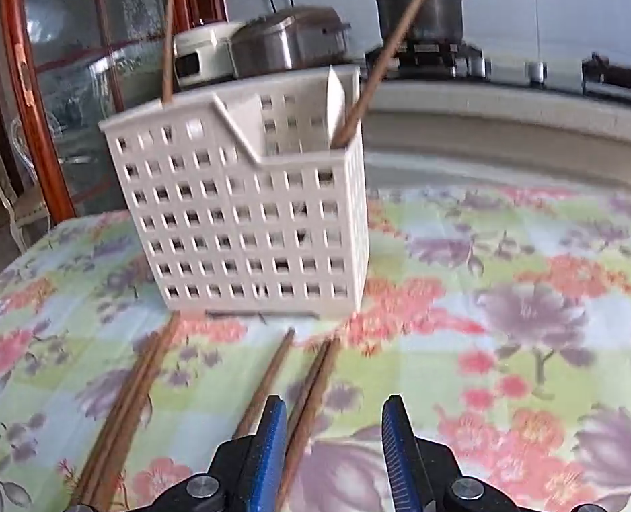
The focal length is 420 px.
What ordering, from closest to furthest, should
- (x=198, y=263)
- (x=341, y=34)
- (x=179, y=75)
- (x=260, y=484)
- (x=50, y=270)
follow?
1. (x=260, y=484)
2. (x=198, y=263)
3. (x=50, y=270)
4. (x=341, y=34)
5. (x=179, y=75)

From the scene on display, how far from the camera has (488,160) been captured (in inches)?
23.79

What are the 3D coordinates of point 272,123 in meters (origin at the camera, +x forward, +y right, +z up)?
(0.286, -0.031, 0.095)

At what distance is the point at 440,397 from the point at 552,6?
1108 mm

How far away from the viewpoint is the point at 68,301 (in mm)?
345

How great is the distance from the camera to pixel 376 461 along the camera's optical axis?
169mm

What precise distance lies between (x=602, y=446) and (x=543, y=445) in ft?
0.105

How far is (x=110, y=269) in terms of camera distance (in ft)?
1.274

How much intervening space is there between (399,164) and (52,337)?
0.593m

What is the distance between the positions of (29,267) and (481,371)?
1.712 feet

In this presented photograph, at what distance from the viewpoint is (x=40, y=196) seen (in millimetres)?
2208

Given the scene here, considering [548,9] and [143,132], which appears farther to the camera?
[548,9]

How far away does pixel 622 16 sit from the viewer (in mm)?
700

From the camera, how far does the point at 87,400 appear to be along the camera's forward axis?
0.739 ft

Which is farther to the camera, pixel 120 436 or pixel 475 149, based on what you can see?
pixel 475 149

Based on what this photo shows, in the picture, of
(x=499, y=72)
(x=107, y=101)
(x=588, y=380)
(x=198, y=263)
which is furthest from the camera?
(x=107, y=101)

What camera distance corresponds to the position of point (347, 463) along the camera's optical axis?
17.0 cm

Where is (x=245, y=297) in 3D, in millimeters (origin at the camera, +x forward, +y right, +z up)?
(269, -46, -27)

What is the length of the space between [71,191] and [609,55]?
67.28 inches

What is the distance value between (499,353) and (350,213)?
0.116 m

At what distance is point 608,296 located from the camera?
9.66 inches

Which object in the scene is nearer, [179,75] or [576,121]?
[576,121]

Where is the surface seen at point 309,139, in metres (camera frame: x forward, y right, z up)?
(0.284, -0.005, 0.082)
